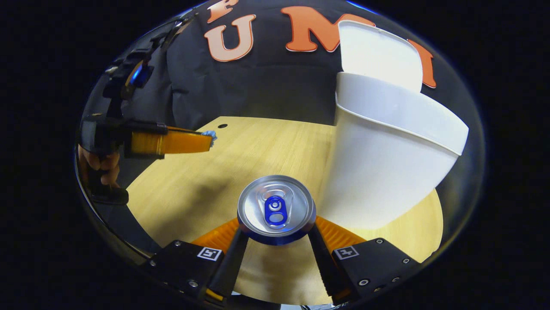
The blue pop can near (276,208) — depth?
10.8cm
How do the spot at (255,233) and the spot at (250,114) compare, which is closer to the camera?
the spot at (255,233)
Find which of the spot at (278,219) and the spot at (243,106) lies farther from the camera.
the spot at (243,106)
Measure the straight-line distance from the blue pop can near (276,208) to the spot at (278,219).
1.1cm
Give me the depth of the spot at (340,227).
10.4cm
